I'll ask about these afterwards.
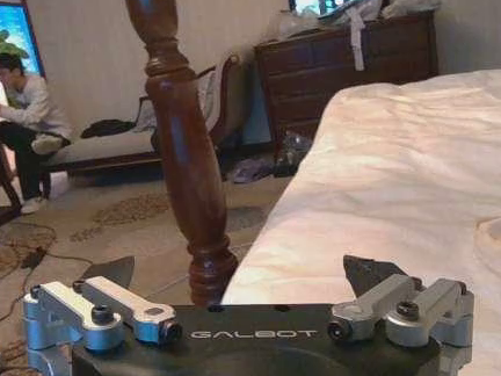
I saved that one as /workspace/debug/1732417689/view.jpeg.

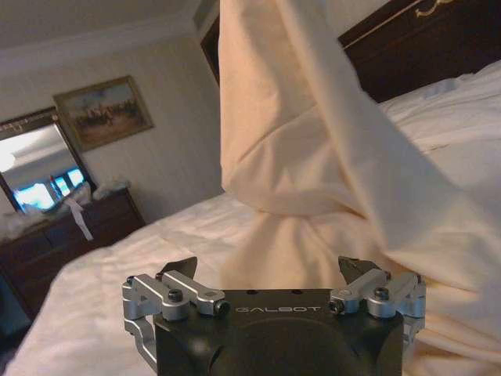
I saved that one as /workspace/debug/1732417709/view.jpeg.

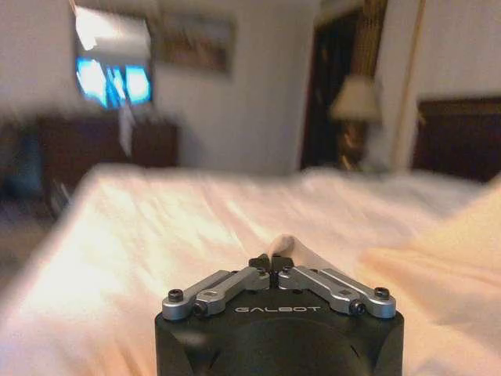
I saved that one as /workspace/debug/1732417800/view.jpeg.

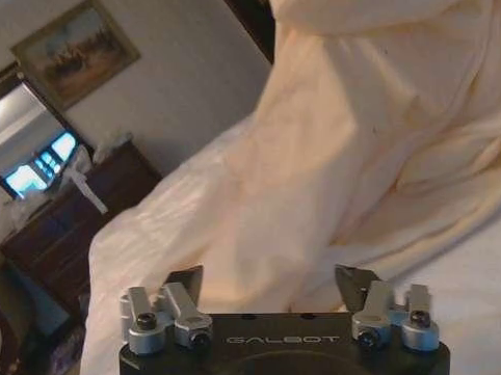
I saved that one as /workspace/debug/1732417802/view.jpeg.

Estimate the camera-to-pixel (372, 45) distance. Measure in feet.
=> approximately 1.2 ft
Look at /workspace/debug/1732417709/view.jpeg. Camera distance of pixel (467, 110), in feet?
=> approximately 2.5 ft
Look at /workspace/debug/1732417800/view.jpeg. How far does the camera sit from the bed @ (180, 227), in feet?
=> approximately 2.9 ft
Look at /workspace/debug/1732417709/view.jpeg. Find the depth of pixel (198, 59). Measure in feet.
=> approximately 12.5 ft
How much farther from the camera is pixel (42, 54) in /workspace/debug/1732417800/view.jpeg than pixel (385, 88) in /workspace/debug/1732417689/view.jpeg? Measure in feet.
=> 3.9 ft
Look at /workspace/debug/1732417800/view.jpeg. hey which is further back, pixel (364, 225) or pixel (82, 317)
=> pixel (364, 225)
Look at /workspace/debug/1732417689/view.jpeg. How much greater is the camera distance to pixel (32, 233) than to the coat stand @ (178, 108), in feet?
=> approximately 6.8 ft
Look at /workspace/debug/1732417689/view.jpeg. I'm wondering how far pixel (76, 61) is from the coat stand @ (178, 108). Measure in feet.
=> approximately 12.3 ft
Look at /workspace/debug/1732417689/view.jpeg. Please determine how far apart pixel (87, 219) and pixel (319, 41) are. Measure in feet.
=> approximately 6.4 ft
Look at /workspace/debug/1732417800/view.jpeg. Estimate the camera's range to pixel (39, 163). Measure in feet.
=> approximately 8.5 ft
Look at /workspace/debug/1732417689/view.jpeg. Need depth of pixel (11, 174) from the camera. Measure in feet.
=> approximately 11.2 ft
